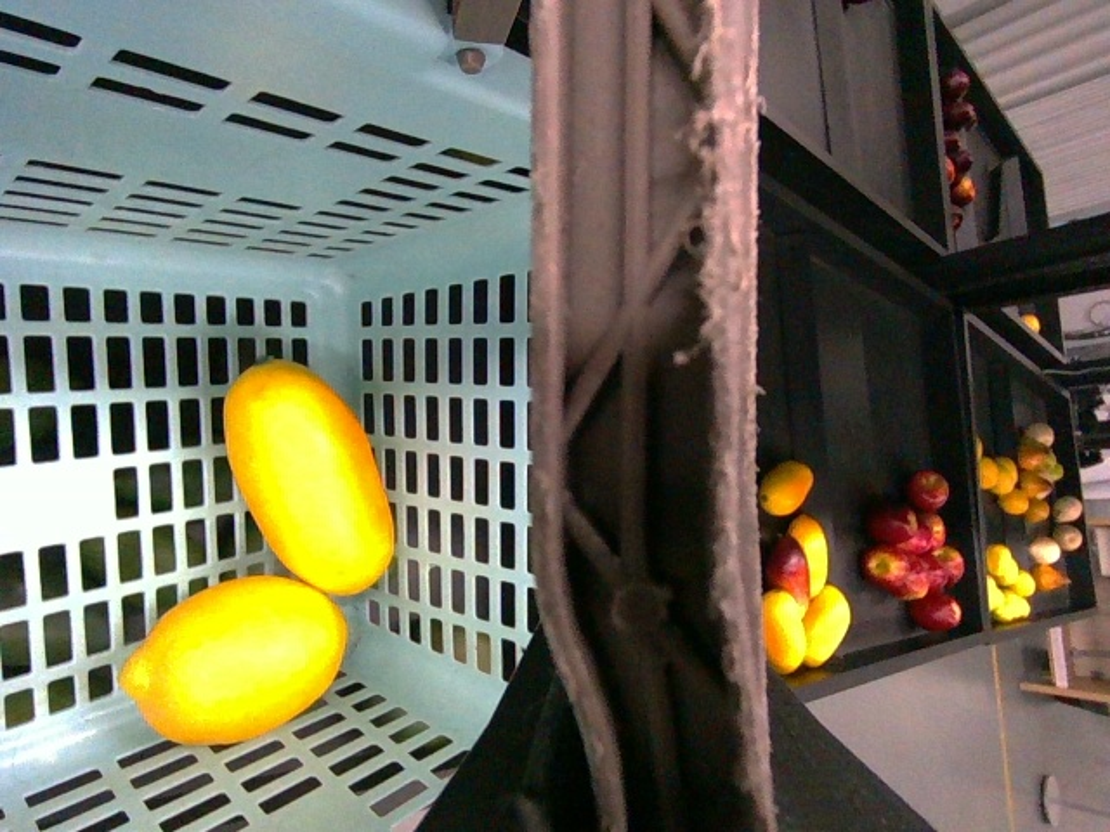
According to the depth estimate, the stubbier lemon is 0.274 m from the camera.
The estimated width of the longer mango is 0.057 m.
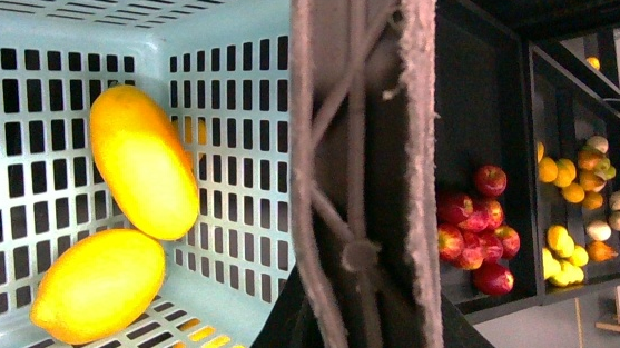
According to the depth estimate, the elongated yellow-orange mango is 0.287 m from the camera.
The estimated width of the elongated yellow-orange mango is 0.055 m.
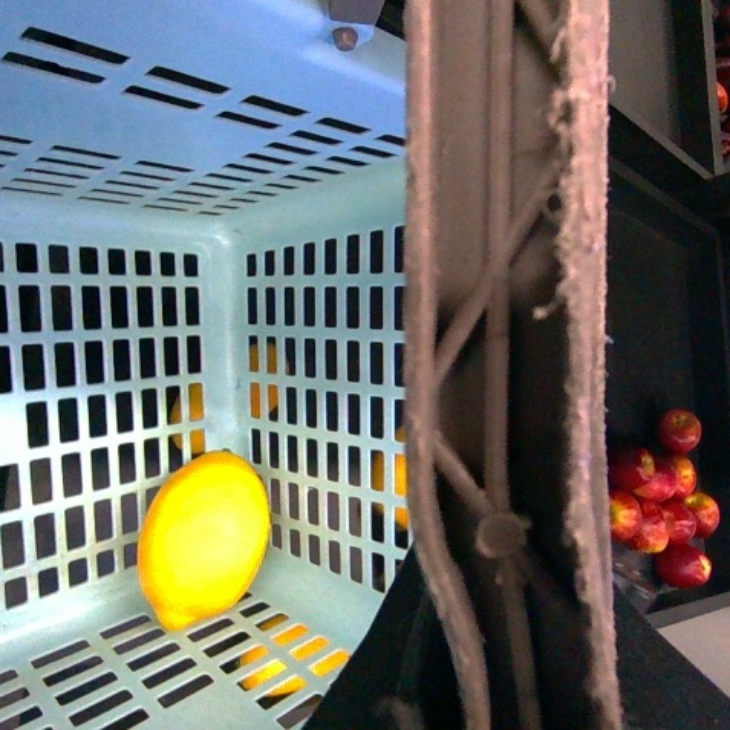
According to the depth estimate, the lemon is 0.304 m from the camera.
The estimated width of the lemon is 0.062 m.
